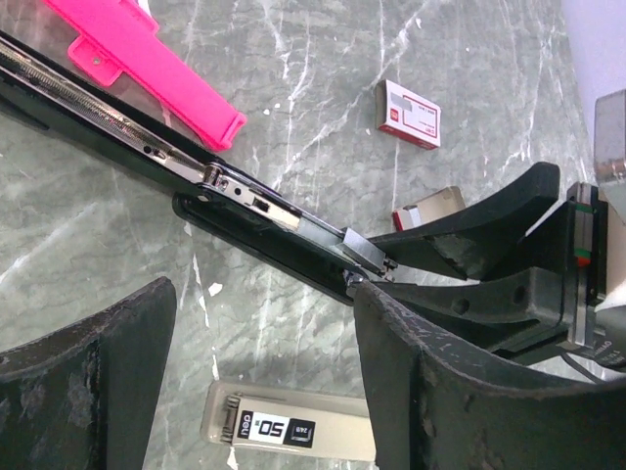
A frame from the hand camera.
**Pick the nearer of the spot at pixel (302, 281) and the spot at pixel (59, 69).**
spot at pixel (59, 69)

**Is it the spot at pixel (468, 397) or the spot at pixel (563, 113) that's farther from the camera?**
spot at pixel (563, 113)

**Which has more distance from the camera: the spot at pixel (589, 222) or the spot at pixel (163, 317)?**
spot at pixel (589, 222)

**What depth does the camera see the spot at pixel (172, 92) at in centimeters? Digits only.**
22.4

